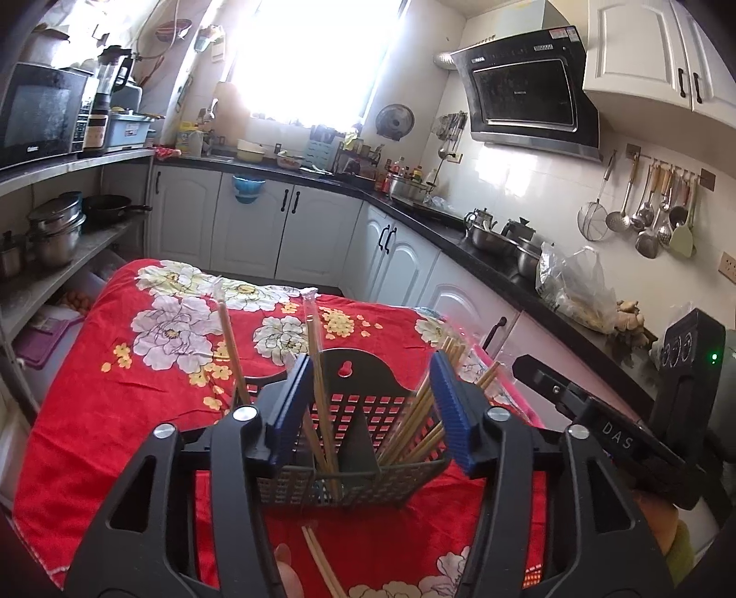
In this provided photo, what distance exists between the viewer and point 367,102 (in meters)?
1.852

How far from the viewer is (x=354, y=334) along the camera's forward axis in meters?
0.513

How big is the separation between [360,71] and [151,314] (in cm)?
226.4

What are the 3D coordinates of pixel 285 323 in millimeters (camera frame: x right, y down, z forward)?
(-137, 50, 458)

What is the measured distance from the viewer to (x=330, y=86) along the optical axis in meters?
1.728

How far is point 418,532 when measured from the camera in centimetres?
21.4

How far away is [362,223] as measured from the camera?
1579 millimetres

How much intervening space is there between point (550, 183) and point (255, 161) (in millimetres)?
1697

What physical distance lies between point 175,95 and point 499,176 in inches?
81.39

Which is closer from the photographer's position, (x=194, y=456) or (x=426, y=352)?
(x=194, y=456)

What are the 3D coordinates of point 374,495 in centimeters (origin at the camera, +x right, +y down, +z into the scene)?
(0.7, 19.0, 21.8)

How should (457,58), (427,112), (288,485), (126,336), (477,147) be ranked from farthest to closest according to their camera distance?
(427,112), (477,147), (457,58), (126,336), (288,485)

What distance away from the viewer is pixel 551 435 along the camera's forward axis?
72 mm

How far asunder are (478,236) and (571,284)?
423 millimetres

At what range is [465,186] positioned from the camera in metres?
1.635

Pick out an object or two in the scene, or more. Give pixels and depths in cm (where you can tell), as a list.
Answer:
- red floral cloth [115, 405]
- dark grey perforated utensil holder [368, 414]: 25.0 cm

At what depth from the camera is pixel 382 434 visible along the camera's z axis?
254 millimetres

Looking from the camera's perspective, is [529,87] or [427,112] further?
[427,112]
